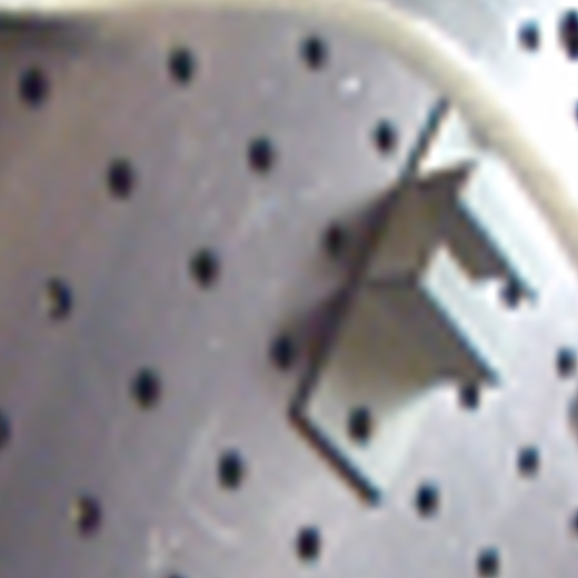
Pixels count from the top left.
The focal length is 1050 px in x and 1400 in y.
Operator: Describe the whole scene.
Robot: A blurry close-up shows a greyish surface dotted with a regular pattern of dark holes. An angular metal-looking piece with dark edges and pale prongs sits on the right side. A pale, curved band runs across the top and down the upper right, with a brighter area beyond it.
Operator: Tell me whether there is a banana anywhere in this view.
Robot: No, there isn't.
Operator: What's the camera depth reading for point 563,363? Measure in centimeters. Answer in JSON.
Robot: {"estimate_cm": 30.5}
Operator: Going by depth from the camera, is point 573,343 the nearer one relative to the point @ 423,303? Answer in JSON.
Robot: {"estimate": false}
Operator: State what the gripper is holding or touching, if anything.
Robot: No gripper is clearly visible, so I can't tell.
